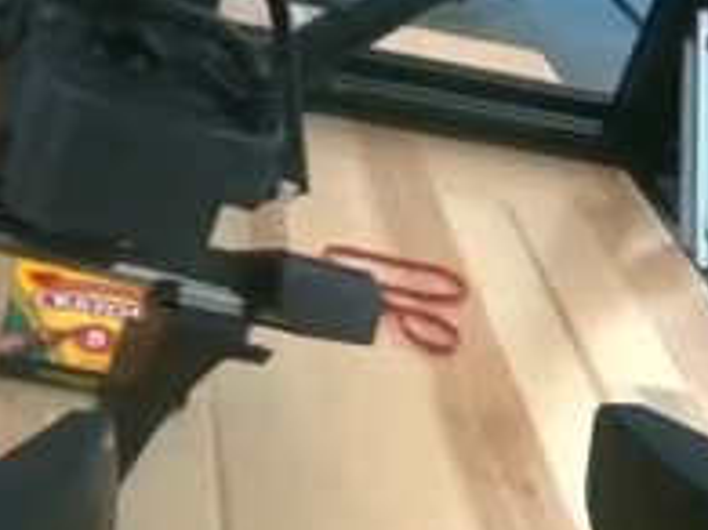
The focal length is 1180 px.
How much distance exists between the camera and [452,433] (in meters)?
0.466

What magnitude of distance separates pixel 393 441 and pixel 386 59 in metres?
0.359

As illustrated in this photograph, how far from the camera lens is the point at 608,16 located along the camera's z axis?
3.503 meters

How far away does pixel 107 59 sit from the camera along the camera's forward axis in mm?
286

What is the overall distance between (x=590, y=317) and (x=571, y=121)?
0.667 feet

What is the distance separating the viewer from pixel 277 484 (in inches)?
16.24

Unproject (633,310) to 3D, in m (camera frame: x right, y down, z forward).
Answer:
(0.137, 0.022, 0.594)

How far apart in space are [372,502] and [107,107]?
0.208m

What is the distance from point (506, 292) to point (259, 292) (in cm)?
26.3

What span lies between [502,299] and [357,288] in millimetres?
241

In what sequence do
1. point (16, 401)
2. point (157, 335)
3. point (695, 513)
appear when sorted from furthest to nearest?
point (16, 401) > point (157, 335) > point (695, 513)

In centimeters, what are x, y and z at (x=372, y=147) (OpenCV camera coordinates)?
(0.9, -6.8, 68.0)

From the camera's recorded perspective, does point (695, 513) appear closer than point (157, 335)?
Yes

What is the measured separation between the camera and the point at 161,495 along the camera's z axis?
393 millimetres

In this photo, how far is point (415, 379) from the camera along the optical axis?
492 millimetres

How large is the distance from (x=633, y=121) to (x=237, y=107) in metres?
0.489

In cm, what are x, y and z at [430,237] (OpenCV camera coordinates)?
(3.7, -1.4, 60.5)

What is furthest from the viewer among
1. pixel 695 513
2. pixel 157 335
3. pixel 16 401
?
pixel 16 401

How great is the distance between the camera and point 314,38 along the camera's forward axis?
0.687m

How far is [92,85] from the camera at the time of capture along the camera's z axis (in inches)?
10.49

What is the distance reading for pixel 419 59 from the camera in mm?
770

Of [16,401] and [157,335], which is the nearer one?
[157,335]
